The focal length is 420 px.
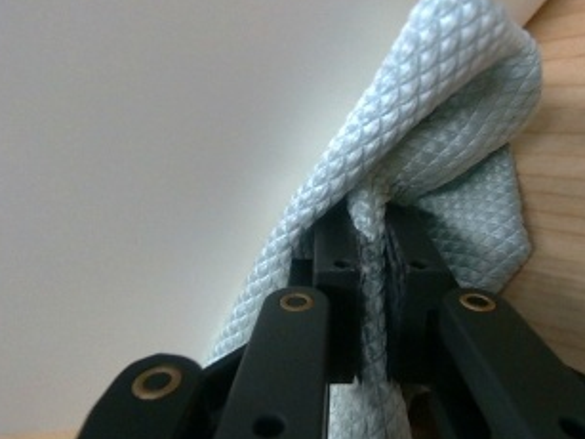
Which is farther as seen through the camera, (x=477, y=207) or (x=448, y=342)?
(x=477, y=207)

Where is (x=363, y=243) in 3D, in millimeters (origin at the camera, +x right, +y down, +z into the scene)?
(16, 5, 90)

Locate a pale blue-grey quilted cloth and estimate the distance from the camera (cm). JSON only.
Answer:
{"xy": [433, 170], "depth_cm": 9.1}

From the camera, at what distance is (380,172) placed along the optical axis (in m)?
0.092

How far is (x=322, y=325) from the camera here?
0.215ft

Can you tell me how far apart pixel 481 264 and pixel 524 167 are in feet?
0.088

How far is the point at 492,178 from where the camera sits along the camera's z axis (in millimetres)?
88

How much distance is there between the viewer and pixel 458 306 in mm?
66

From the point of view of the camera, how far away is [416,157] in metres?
0.090

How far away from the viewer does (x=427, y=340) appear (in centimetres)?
7.5

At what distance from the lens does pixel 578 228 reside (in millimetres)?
89

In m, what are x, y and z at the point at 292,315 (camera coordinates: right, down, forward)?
(0.000, 0.016, 0.069)

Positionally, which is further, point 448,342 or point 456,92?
point 456,92

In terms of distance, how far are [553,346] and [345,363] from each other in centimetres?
4.6

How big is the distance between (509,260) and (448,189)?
0.071 ft

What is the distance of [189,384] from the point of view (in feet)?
0.191
